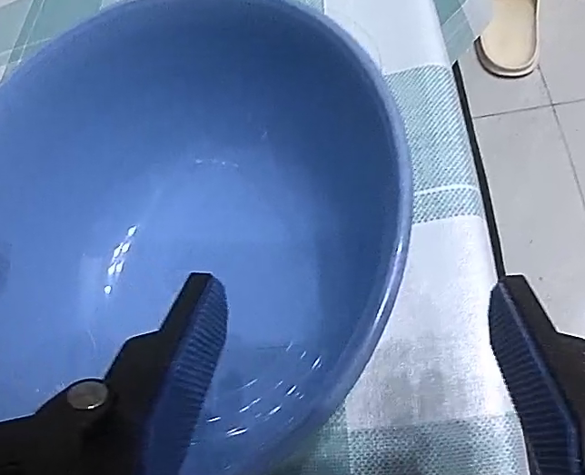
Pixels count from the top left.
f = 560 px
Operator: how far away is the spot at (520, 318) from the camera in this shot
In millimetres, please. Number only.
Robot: 97
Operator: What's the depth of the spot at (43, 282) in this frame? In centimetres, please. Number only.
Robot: 21.3
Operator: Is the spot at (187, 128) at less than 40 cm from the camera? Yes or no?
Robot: yes
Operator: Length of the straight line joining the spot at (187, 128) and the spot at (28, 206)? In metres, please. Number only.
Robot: 0.076
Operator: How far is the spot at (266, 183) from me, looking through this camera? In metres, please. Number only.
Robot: 0.218
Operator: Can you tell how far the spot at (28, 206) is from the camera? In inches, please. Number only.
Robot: 8.4
